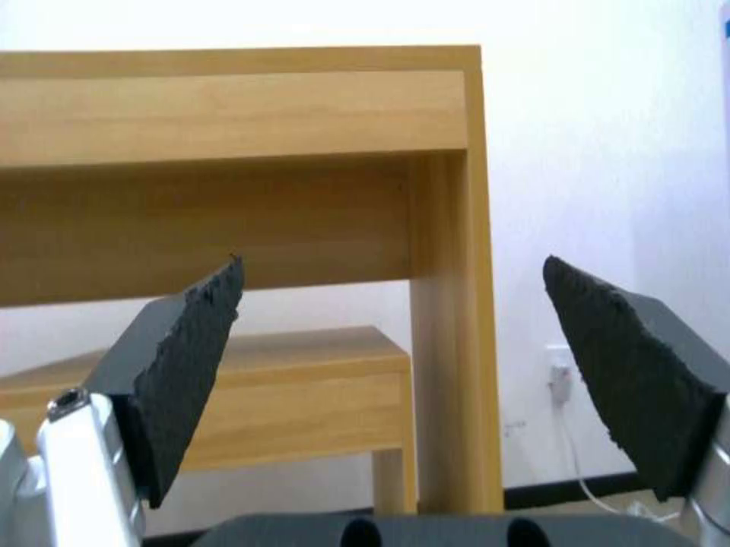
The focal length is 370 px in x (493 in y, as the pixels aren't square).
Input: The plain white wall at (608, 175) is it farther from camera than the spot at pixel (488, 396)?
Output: yes
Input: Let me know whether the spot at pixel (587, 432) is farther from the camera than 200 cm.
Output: no
